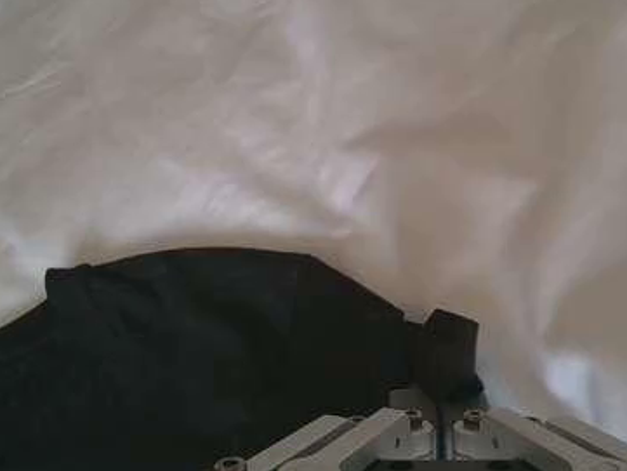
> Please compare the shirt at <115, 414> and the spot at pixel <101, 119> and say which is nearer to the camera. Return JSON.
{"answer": "shirt at <115, 414>"}
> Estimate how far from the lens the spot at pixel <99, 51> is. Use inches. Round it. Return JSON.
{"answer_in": 25}
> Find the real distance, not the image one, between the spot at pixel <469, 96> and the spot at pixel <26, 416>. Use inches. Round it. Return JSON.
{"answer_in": 12}
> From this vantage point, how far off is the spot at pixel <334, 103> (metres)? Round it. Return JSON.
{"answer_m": 0.39}
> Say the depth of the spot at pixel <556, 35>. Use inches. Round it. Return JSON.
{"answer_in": 12}
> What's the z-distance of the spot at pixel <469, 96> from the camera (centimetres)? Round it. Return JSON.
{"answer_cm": 33}
